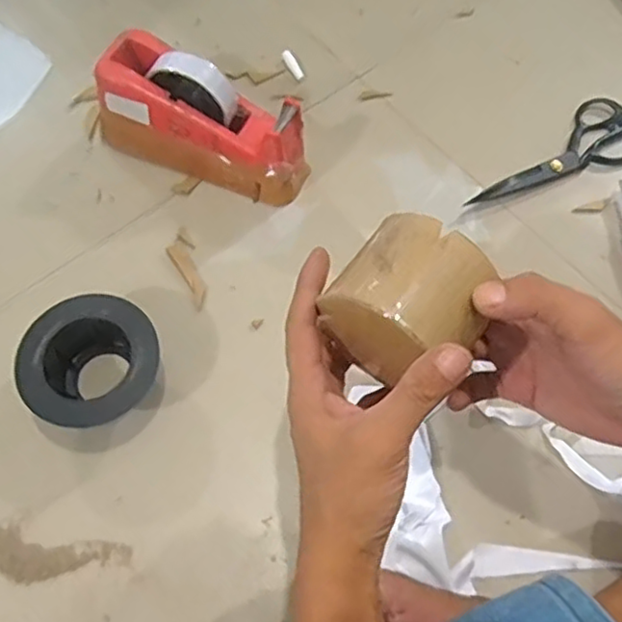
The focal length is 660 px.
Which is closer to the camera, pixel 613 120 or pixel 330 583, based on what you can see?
pixel 330 583

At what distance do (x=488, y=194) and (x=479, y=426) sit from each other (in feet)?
0.744

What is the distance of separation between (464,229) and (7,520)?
1.522 ft

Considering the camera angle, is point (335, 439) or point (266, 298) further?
point (266, 298)

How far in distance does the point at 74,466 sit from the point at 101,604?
108 millimetres

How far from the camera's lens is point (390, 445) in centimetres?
32.5

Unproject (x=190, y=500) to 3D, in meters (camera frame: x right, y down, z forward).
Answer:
(-0.096, 0.150, 0.526)

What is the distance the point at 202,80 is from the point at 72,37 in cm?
26.9

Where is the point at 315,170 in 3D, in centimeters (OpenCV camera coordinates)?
(0.4, -13.9, 65.9)

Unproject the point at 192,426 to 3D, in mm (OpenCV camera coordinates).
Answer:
(-98, 95, 548)

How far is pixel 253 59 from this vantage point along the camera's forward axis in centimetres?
72.7

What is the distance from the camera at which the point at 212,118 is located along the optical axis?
0.600 meters

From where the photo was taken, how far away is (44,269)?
24.40 inches

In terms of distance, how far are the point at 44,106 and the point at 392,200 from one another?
381 mm

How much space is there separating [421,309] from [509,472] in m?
0.261

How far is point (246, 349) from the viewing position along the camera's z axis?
577 mm

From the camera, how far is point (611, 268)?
2.008 feet

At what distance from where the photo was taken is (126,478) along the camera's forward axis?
0.532m

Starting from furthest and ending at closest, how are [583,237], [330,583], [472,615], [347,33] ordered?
[347,33] → [583,237] → [472,615] → [330,583]

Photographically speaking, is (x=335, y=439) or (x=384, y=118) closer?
(x=335, y=439)

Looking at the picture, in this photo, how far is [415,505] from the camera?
0.509m

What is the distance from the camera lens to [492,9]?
76.3 centimetres

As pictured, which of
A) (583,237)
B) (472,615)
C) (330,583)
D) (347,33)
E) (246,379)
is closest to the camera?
(330,583)
